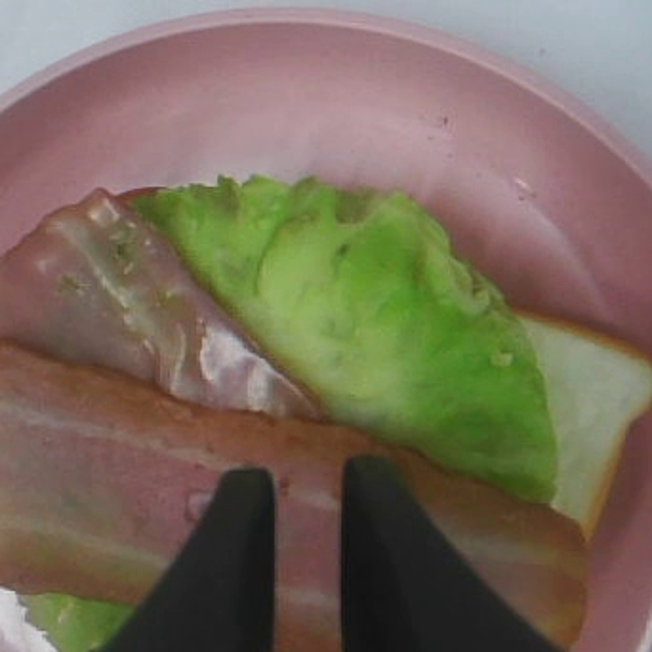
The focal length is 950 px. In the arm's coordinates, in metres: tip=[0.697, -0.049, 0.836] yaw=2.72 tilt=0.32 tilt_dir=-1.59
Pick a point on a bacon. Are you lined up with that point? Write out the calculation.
Bacon: at (71, 477)
Where the gripper would land: (324, 421)
Gap right in the image ≈ -0.050 m
Gap up in the image ≈ -0.013 m
Image right, in the arm's axes = (cos(yaw), sin(yaw)) = (cos(2.72), sin(2.72)) = (-0.912, 0.409)
Image up, in the arm's axes = (-sin(yaw), cos(yaw)) = (-0.409, -0.912)
Move = gap right · image right + gap up · image up = -0.050 · (-0.912, 0.409) + (-0.013) · (-0.409, -0.912) = (0.051, -0.009) m
Goal = tip + move = (0.697, -0.049) + (0.051, -0.009) = (0.748, -0.058) m
Length of the move = √(0.051² + (-0.009)²) = 0.052 m
Lined up (within 0.02 m)? 0.052 ≥ 0.02, so no
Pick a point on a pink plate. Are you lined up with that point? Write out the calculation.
Pink plate: at (347, 100)
Where the gripper would land: (324, 421)
Gap right in the image ≈ 0.002 m
Gap up in the image ≈ 0.067 m
Image right, in the arm's axes = (cos(yaw), sin(yaw)) = (cos(2.72), sin(2.72)) = (-0.912, 0.409)
Image up, in the arm's axes = (-sin(yaw), cos(yaw)) = (-0.409, -0.912)
Move = gap right · image right + gap up · image up = 0.002 · (-0.912, 0.409) + 0.067 · (-0.409, -0.912) = (-0.029, -0.060) m
Goal = tip + move = (0.697, -0.049) + (-0.029, -0.060) = (0.668, -0.109) m
Length of the move = √((-0.029)² + (-0.060)²) = 0.067 m
Lined up (within 0.02 m)? 0.067 ≥ 0.02, so no
